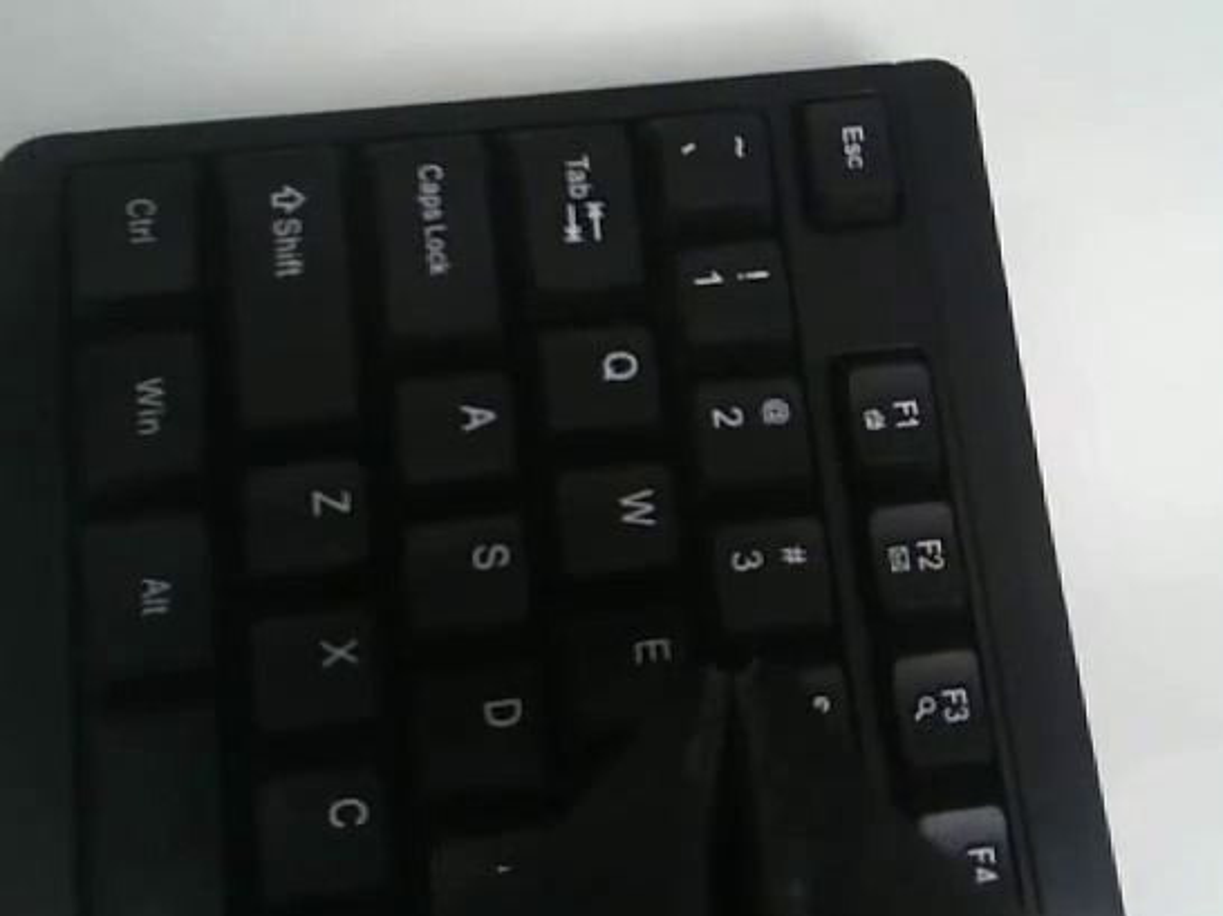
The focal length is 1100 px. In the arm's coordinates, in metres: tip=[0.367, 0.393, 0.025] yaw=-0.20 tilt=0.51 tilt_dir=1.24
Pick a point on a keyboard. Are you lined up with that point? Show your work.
Keyboard: at (431, 426)
Spot straight below the gripper: (715, 786)
Offset right in the picture ~ -0.037 m
Offset up in the picture ~ 0.045 m
Picture right, in the arm's axes = (cos(yaw), sin(yaw)) = (cos(-0.20), sin(-0.20)) = (0.980, -0.199)
Picture up, in the arm's axes = (-sin(yaw), cos(yaw)) = (0.199, 0.980)
Move = offset right * picture right + offset up * picture up = -0.037 * (0.980, -0.199) + 0.045 * (0.199, 0.980) = (-0.027, 0.051) m
Goal = tip + move = (0.367, 0.393) + (-0.027, 0.051) = (0.340, 0.444) m
Distance to move = sqrt((-0.027)**2 + 0.051**2) = 0.058 m
Lined up (within 0.02 m)? 0.058 >= 0.02, so no
